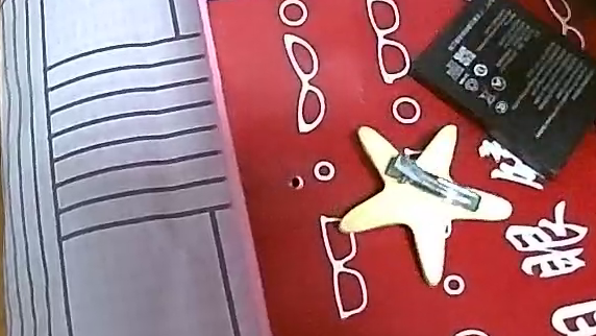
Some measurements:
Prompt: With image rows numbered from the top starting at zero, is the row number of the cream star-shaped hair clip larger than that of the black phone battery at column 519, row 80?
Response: yes

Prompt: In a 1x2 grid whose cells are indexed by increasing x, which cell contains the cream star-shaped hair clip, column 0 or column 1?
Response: column 1

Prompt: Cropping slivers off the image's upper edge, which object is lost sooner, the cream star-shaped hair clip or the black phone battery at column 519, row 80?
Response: the black phone battery

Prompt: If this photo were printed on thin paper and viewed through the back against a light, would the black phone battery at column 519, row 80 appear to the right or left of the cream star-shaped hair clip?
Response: left

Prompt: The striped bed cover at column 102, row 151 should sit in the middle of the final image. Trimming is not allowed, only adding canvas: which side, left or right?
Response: left

